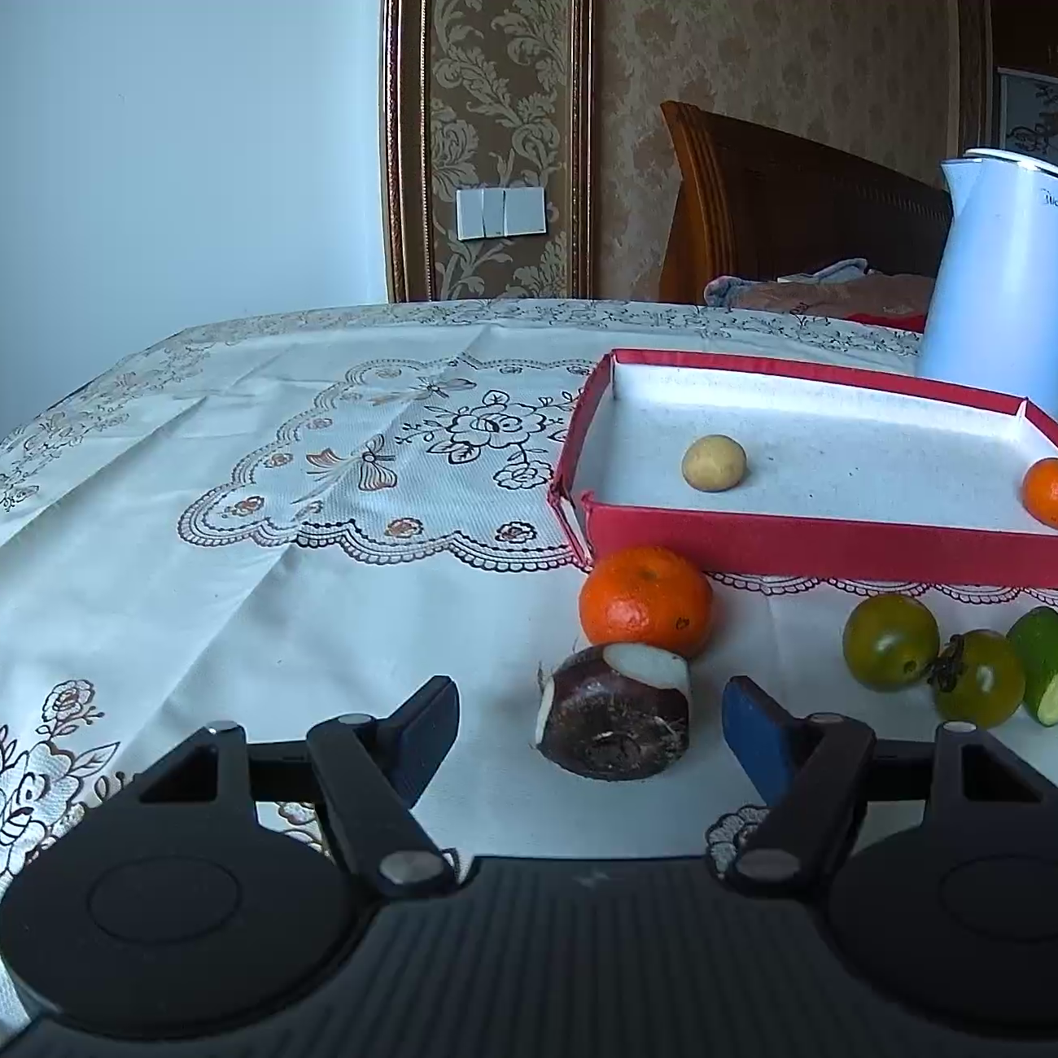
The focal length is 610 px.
the small tan fruit near (713, 465) - width ... 1.2 inches
Distance (the smaller mandarin near (1056, 490), the small tan fruit near (713, 465)) ... 7.8 inches
distance camera to the small tan fruit near (713, 465) ... 11.2 inches
